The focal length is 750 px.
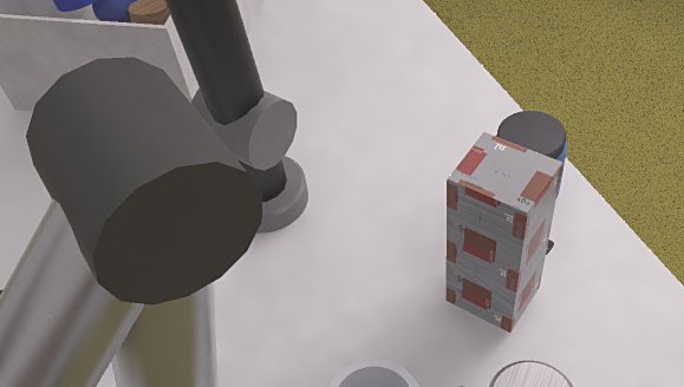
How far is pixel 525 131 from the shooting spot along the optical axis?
0.831 metres

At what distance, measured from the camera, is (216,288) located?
2.811 feet

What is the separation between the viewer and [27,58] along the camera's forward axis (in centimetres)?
100.5

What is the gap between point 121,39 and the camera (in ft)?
3.066

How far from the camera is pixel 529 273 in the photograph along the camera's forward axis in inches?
28.97

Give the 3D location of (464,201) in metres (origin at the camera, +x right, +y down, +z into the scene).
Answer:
(0.109, 0.007, 0.667)

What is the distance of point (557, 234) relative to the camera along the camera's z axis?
2.807 ft

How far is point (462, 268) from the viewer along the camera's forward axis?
747 millimetres

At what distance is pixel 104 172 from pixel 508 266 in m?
0.446

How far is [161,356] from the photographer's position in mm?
450

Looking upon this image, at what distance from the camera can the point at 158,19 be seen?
0.992m

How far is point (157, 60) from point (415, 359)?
19.37 inches

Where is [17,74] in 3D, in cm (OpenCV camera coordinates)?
(-45.0, -16.4, 103.7)

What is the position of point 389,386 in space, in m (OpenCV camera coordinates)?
(0.048, 0.195, 0.747)
